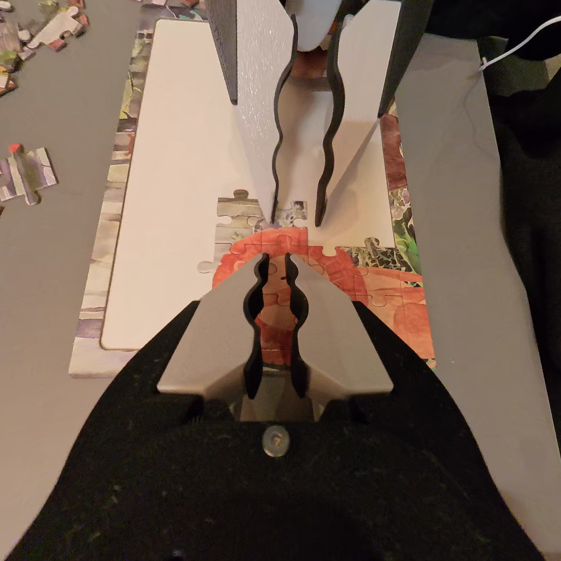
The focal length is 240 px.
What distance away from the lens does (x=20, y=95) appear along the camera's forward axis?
17.3 cm

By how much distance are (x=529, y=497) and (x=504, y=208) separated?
0.616 ft

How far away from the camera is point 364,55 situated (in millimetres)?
108

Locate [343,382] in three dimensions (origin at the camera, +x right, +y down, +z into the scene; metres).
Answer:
(0.018, 0.028, 0.066)

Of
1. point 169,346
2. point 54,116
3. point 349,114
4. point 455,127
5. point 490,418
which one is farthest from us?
point 455,127

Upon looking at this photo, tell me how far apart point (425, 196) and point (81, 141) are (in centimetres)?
25.5

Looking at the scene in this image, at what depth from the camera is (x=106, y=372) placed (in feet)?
0.439

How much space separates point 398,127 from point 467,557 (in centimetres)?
23.9

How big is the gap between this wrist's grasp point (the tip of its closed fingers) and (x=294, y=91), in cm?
14.7

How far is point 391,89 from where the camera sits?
4.51 inches

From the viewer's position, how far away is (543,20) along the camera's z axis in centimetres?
20.3

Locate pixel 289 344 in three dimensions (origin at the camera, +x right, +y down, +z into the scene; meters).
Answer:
(0.006, 0.039, 0.145)

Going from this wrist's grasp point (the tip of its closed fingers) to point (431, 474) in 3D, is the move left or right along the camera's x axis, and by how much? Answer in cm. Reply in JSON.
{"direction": "right", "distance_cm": 2.9}

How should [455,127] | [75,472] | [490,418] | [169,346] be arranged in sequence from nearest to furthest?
[75,472] → [169,346] → [490,418] → [455,127]

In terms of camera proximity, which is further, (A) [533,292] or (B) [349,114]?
(A) [533,292]

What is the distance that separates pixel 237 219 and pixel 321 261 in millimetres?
65

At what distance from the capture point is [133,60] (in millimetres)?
187

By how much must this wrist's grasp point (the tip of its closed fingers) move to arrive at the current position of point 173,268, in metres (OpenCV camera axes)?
(-0.069, 0.007, -0.001)

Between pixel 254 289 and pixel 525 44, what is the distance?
1.154ft

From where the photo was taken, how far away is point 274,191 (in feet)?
0.448

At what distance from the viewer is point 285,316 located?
14.9 centimetres

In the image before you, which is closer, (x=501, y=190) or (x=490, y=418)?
(x=490, y=418)

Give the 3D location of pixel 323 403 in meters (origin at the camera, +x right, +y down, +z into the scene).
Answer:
(0.013, 0.038, 0.072)

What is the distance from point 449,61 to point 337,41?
0.638 feet

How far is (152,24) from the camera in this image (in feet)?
0.649

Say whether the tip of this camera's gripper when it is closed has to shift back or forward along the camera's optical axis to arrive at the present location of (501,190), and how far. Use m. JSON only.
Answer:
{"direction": "forward", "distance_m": 0.033}

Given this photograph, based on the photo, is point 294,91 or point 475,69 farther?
point 475,69
